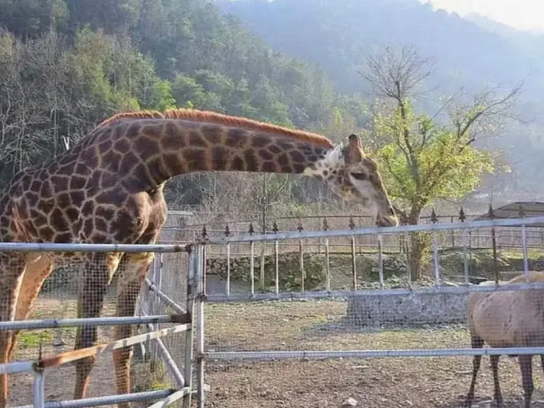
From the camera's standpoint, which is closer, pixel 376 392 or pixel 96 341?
pixel 96 341

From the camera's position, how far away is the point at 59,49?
31.8 metres

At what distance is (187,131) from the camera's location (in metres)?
4.38

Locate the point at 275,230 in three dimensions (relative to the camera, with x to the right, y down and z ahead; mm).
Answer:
(28, 239, 4918)

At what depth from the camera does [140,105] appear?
113 feet

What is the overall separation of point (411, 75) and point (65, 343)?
49.7 ft

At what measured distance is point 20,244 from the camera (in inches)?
103

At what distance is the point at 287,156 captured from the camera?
14.3ft

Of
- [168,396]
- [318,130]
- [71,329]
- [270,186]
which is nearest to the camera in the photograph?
[168,396]

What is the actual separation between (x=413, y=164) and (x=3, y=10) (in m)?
31.1

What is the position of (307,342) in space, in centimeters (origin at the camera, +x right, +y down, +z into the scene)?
(51, 196, 783)

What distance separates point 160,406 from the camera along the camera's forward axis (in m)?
3.14

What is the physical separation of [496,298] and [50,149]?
26.5 m

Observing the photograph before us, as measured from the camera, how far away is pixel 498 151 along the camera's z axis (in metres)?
18.0

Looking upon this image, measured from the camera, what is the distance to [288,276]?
15972 millimetres

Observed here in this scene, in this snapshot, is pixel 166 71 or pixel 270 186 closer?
pixel 270 186

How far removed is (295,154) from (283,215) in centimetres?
2024

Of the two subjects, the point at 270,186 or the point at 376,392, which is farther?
the point at 270,186

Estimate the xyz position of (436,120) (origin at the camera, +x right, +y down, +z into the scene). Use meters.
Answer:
(7.07, -3.59, 23.70)

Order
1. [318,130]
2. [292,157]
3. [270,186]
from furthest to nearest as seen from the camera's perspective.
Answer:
[318,130] > [270,186] > [292,157]

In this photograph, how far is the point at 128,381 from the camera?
4.24m

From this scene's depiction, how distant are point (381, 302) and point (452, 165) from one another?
7.79 m

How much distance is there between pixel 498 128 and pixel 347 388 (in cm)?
1745
